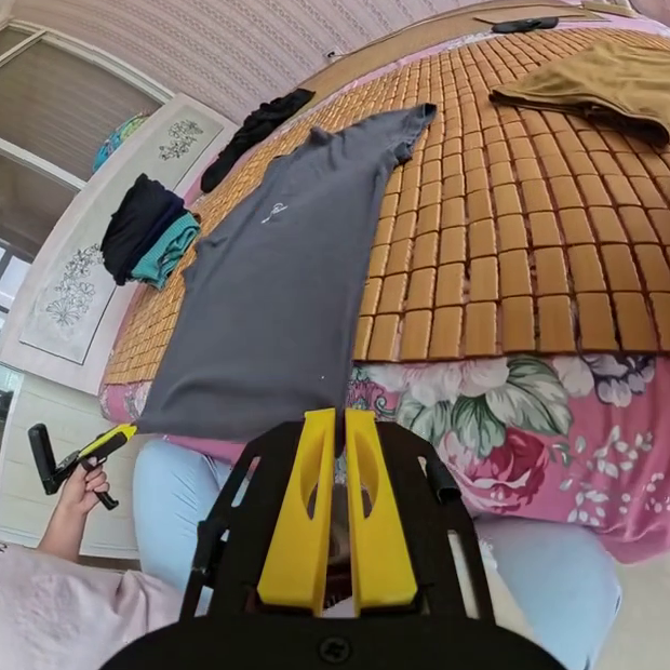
**What is the range offset of the surface at <70, 437> behind the surface at <293, 547>?**
about 0.935 m

**Estimate the real-world distance between the surface at <578, 298> and the surface at <392, 336>.**
about 0.121 m

**whats closer to the camera the surface at <392, 336> or the surface at <578, 298>**
the surface at <578, 298>

**Please give distance of the surface at <70, 437> from the surface at <148, 232>.**
about 0.982 m

**what depth is the surface at <187, 469> at**
about 0.444 m

